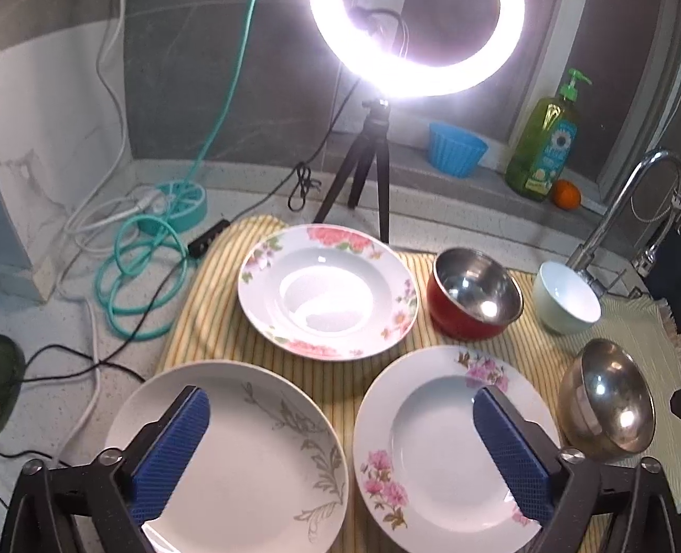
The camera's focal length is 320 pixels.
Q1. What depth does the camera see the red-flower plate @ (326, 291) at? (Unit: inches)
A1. 13.5 inches.

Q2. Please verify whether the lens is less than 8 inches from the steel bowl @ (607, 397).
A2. Nope.

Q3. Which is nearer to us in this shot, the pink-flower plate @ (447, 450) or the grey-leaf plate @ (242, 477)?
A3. The grey-leaf plate.

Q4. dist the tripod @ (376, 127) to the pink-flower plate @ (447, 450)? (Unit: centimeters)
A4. 36.6 centimeters.

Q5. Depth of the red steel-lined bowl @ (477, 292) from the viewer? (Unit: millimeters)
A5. 355 millimeters.

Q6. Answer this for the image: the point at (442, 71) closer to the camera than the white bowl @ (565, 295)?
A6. Yep.

